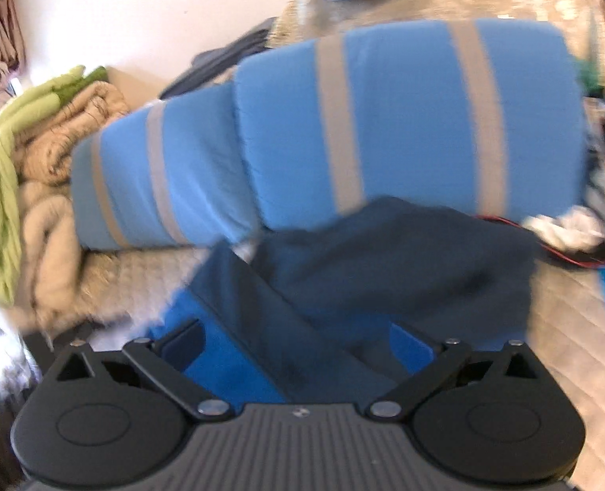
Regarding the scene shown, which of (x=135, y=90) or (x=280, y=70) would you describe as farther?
(x=135, y=90)

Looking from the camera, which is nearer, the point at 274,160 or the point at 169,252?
the point at 274,160

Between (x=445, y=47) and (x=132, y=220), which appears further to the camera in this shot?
(x=132, y=220)

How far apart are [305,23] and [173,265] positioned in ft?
1.976

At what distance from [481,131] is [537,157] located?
97 millimetres

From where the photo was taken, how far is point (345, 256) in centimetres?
34.9

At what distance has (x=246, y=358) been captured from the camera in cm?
32.5

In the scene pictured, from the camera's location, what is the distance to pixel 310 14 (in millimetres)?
429

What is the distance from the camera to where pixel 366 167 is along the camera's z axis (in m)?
0.420

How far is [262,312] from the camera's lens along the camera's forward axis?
0.360m

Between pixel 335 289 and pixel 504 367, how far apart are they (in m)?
0.276

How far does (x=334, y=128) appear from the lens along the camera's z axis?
416 mm

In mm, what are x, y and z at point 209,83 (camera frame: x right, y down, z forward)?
(-206, -365, 559)

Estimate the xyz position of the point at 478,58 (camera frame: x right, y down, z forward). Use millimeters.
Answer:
(247, -263, 291)

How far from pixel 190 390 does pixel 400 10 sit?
57.9 cm

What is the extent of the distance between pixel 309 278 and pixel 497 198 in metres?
0.299

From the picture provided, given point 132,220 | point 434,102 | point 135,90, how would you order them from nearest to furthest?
point 434,102 < point 132,220 < point 135,90

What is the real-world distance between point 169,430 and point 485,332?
0.292 m

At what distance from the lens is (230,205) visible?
1.797 feet

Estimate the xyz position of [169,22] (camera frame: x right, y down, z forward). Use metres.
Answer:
(-0.417, -0.715, 0.657)

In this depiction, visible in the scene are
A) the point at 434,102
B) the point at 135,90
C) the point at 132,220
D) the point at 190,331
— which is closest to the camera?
the point at 190,331

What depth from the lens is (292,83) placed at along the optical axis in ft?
1.372

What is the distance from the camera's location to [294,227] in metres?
0.530
